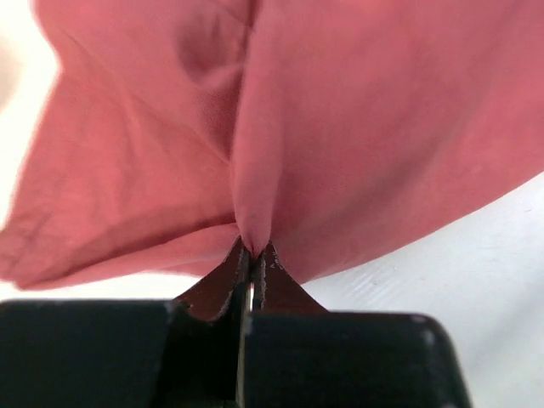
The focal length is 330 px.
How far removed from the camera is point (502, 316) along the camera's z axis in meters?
0.211

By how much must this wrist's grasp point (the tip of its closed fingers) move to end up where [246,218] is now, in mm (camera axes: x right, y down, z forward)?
(-6, -12, 21)

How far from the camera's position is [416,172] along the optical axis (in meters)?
0.180

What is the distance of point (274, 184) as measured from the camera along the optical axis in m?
0.176

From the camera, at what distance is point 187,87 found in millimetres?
164

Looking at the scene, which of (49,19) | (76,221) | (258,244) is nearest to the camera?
(258,244)

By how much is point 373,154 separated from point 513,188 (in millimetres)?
82

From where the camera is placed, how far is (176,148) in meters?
0.181

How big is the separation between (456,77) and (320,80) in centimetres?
7.1

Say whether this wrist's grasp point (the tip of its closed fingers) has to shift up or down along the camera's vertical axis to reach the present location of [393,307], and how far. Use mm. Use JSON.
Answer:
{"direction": "down", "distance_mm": 46}

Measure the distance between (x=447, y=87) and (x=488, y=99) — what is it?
0.023m

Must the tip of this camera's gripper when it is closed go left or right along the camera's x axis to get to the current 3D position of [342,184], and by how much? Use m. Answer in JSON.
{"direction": "right", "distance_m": 0.045}

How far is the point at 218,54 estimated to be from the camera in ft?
0.552

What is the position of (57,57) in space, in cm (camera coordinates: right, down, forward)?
(-11.7, -8.2, 18.0)

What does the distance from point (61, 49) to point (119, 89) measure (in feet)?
0.111

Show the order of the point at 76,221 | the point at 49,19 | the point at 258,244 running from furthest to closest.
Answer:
the point at 76,221 → the point at 49,19 → the point at 258,244

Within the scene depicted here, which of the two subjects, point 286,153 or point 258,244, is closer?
point 258,244

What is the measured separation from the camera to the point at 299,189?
181 mm

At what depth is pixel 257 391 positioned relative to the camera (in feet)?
0.096

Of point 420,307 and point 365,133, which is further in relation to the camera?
point 420,307

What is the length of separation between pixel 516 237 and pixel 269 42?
0.183m

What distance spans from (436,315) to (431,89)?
13.8 centimetres

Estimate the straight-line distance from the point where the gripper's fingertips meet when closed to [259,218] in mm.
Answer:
25

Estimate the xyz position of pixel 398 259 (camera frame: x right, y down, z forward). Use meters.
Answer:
(0.078, 0.033, 0.203)

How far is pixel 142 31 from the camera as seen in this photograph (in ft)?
0.518

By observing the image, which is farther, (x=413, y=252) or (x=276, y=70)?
(x=413, y=252)

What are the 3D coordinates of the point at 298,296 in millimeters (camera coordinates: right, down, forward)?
(7, 23, 83)
